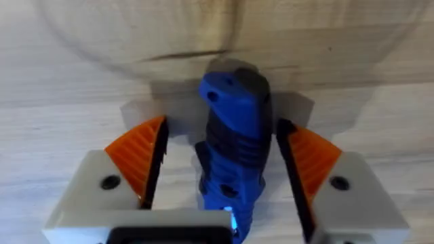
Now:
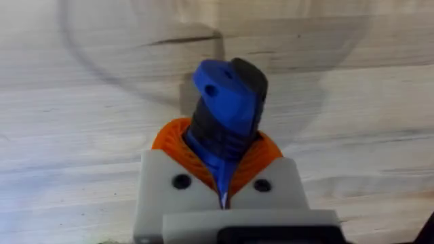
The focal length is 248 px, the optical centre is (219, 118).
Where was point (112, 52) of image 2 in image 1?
[107, 69]
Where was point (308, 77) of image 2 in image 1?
[337, 94]
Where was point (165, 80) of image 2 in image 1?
[168, 97]
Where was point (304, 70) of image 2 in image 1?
[333, 86]
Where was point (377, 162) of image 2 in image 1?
[412, 181]
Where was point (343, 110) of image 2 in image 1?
[378, 129]
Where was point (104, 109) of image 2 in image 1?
[104, 126]
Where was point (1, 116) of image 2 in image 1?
out of view
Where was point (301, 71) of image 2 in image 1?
[330, 87]
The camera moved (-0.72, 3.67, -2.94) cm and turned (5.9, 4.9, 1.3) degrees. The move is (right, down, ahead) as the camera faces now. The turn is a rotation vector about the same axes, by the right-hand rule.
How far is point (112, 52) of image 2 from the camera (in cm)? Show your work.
Same point in image 1: (107, 69)
Lens distortion: small
With the camera's turn undone = (107, 69) rotated by (-5.9, -4.9, -1.3) degrees = (81, 96)
Parallax in y = 96 - 52 = 44 px
Pixels from centre = 96 - 118 = -22 px
Depth = (focal length · move down - pixels from centre · move ahead) / parallax = (248 · 3.67 - (-22) · (-2.94)) / 44 = (910.16 - 64.68) / 44 = 845.48 / 44 = 19.2 cm
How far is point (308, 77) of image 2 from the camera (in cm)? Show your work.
Same point in image 1: (337, 94)
Lens distortion: small
With the camera's turn undone = (337, 94) rotated by (-5.9, -4.9, -1.3) degrees = (311, 118)
Parallax in y = 118 - 77 = 41 px
Pixels from centre = 118 - 118 = 0 px
Depth = (focal length · move down - pixels from centre · move ahead) / parallax = (248 · 3.67 - 0 · (-2.94)) / 41 = (910.16 - 0) / 41 = 910.16 / 41 = 22.2 cm
